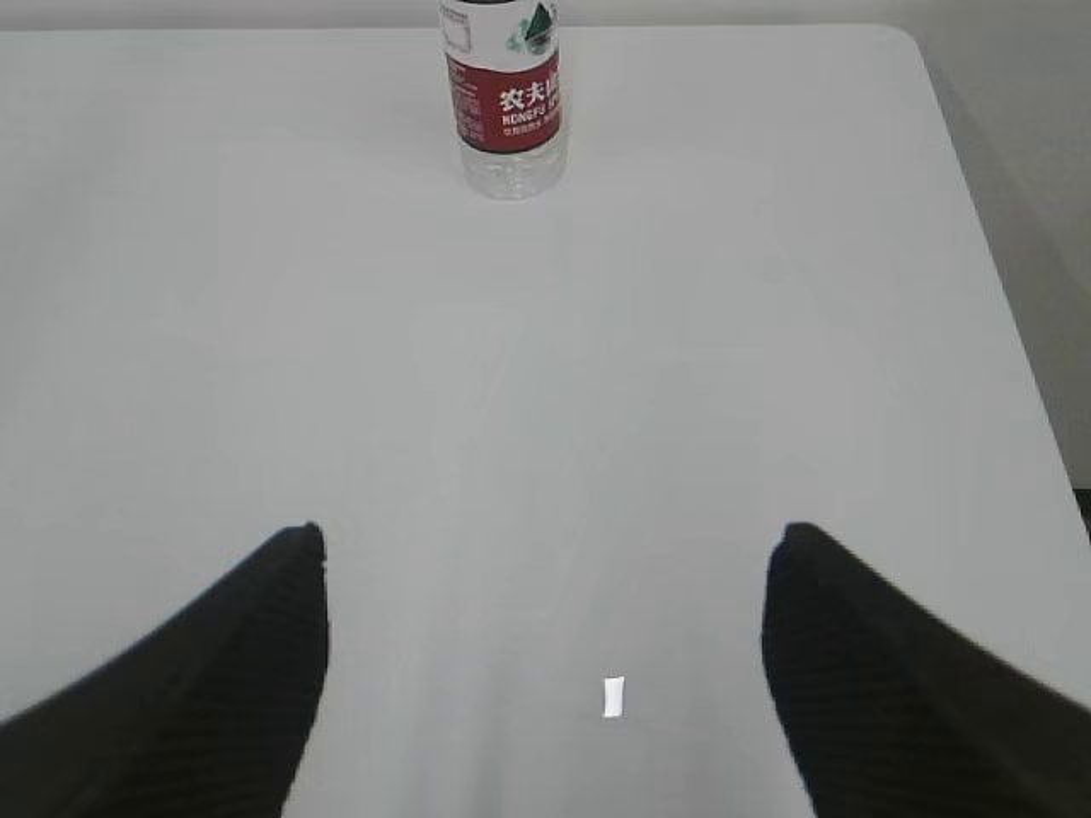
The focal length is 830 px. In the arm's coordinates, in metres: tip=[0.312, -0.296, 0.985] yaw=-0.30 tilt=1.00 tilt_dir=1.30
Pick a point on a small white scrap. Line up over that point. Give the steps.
Small white scrap: pixel (612, 697)
Where the gripper would land: (558, 770)
Offset right in the picture ≈ 0.022 m
Offset up in the picture ≈ 0.025 m
Picture right, in the arm's axes = (cos(yaw), sin(yaw)) = (cos(-0.30), sin(-0.30)) = (0.955, -0.296)
Picture up, in the arm's axes = (-sin(yaw), cos(yaw)) = (0.296, 0.955)
Move = offset right × picture right + offset up × picture up = 0.022 × (0.955, -0.296) + 0.025 × (0.296, 0.955) = (0.028, 0.017) m
New position = tip + move = (0.312, -0.296) + (0.028, 0.017) = (0.340, -0.279) m
Length of the move = √(0.028² + 0.017²) = 0.033 m
Lined up before moving (within 0.02 m)? 0.033 ≥ 0.02, so no
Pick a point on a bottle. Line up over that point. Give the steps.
Bottle: pixel (505, 97)
Where the gripper would land: (558, 770)
Offset right in the picture ≈ -0.021 m
Offset up in the picture ≈ 0.324 m
Picture right, in the arm's axes = (cos(yaw), sin(yaw)) = (cos(-0.30), sin(-0.30)) = (0.955, -0.296)
Picture up, in the arm's axes = (-sin(yaw), cos(yaw)) = (0.296, 0.955)
Move = offset right × picture right + offset up × picture up = -0.021 × (0.955, -0.296) + 0.324 × (0.296, 0.955) = (0.076, 0.316) m
New position = tip + move = (0.312, -0.296) + (0.076, 0.316) = (0.388, 0.020) m
Length of the move = √(0.076² + 0.316²) = 0.325 m
Lined up before moving (within 0.02 m)? 0.325 ≥ 0.02, so no
